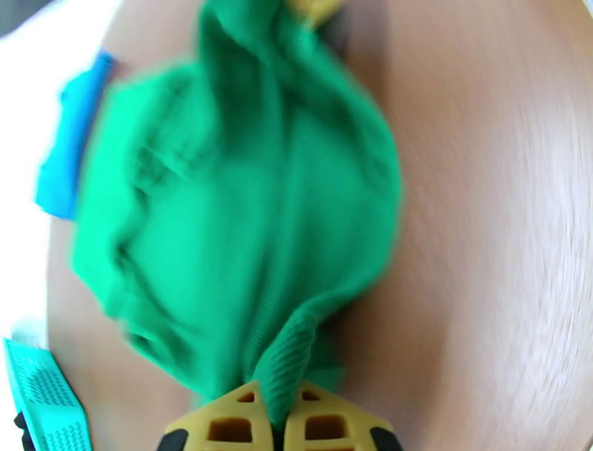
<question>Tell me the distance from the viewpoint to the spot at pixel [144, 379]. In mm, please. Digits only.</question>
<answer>224</answer>
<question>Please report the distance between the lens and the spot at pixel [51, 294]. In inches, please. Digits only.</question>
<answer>15.8</answer>
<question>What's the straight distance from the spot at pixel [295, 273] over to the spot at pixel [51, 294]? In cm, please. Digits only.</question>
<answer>48.3</answer>
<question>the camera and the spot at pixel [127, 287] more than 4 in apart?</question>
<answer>Yes.</answer>
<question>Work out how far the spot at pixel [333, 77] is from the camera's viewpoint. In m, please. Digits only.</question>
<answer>0.130</answer>
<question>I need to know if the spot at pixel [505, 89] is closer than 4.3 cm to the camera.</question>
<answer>No.</answer>
